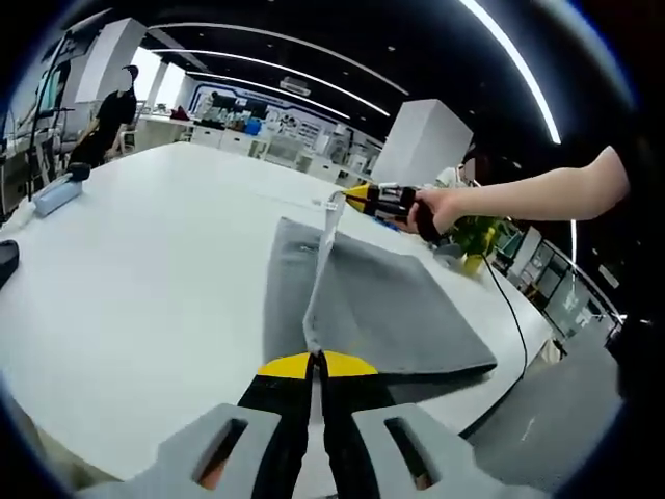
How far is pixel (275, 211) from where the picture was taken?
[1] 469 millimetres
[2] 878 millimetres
1

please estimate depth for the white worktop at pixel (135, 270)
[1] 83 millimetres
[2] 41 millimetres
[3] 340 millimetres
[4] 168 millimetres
4

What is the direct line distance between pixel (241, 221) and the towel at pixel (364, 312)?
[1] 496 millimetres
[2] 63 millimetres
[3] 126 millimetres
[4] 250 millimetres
4

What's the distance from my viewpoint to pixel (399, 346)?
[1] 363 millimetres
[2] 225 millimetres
2

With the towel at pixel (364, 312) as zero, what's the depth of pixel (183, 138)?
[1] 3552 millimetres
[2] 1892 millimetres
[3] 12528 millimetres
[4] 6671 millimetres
2

